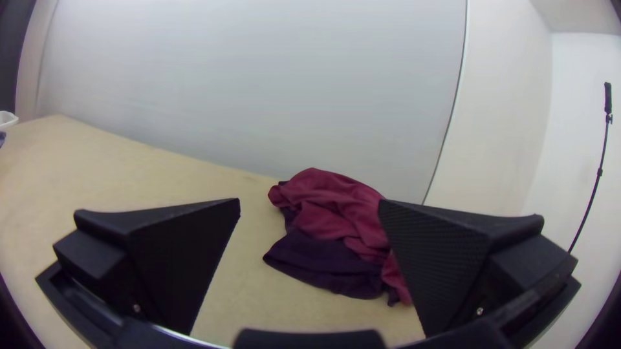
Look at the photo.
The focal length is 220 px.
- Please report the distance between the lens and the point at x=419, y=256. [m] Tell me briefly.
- The distance from the camera to the point at x=419, y=256 is 0.067m.
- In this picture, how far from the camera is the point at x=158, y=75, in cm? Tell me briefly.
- Looking through the camera, the point at x=158, y=75 is about 50.9cm away.
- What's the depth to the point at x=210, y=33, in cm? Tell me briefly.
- The point at x=210, y=33 appears at a camera distance of 50.6cm.
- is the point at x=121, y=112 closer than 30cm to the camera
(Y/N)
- N.
